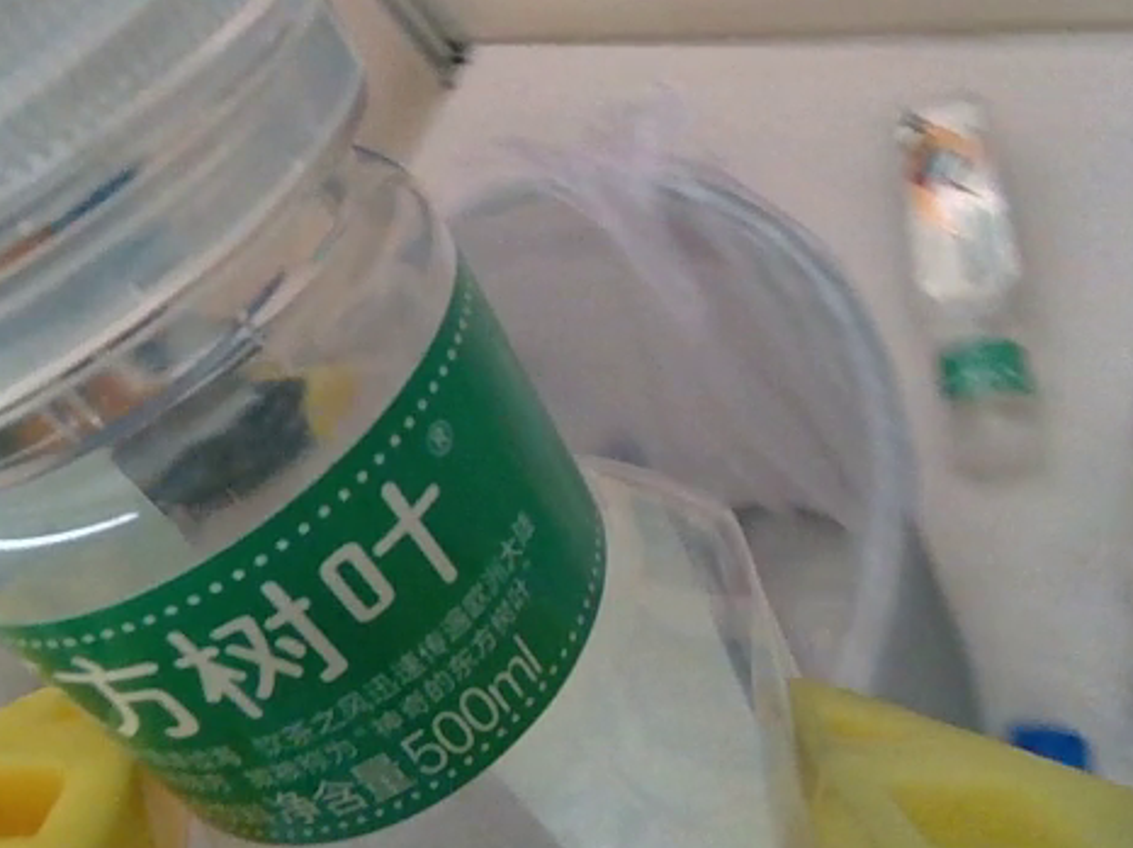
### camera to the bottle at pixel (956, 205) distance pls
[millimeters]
496 mm from the camera.

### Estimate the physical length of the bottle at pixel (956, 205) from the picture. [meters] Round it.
It's 0.20 m long.

